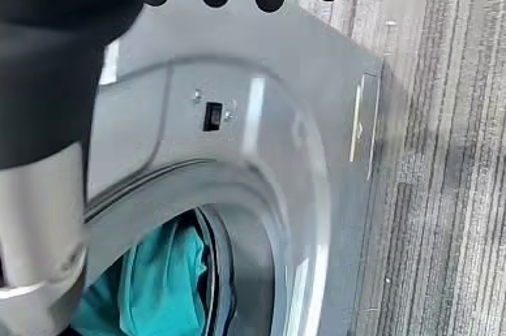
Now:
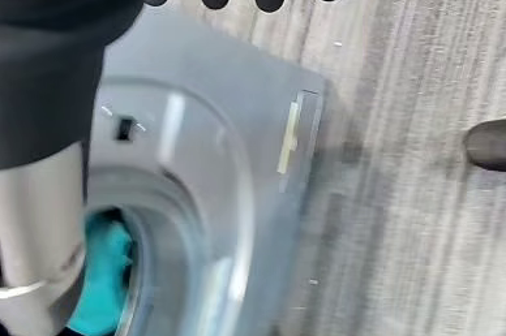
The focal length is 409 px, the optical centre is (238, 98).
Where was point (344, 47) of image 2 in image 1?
[398, 25]
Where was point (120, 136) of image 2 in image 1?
[206, 124]
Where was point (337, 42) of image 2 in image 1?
[389, 21]
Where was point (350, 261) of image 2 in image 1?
[427, 253]
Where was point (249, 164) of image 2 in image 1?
[323, 154]
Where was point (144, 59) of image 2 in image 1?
[226, 33]
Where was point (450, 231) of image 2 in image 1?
out of view
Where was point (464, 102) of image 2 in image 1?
out of view
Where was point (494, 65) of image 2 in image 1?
out of view
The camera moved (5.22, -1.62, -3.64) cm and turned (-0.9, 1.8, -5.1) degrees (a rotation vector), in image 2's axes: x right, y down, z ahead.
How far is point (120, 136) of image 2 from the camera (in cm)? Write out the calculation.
Same point in image 1: (206, 124)
Lens distortion: small
Without the rotation = (206, 124) rotated by (0.9, -1.8, 5.1) degrees = (191, 114)
Disparity in x = 191 - 120 = 71 px
Pixels from centre = 191 - 238 = -47 px
Depth = (focal length * move right - pixels from centre * move ahead) / disparity = (409 * 5.22 - (-47) * (-3.64)) / 71 = (2134.98 - 171.08) / 71 = 1963.9 / 71 = 27.7 cm
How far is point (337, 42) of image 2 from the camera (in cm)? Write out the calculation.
Same point in image 1: (389, 21)
Lens distortion: small
Without the rotation = (389, 21) rotated by (0.9, -1.8, 5.1) degrees = (381, 28)
Disparity in x = 381 - 337 = 44 px
Pixels from centre = 381 - 238 = 143 px
Depth = (focal length * move right - pixels from centre * move ahead) / disparity = (409 * 5.22 - 143 * (-3.64)) / 44 = (2134.98 - (-520.52)) / 44 = 2655.5 / 44 = 60.4 cm
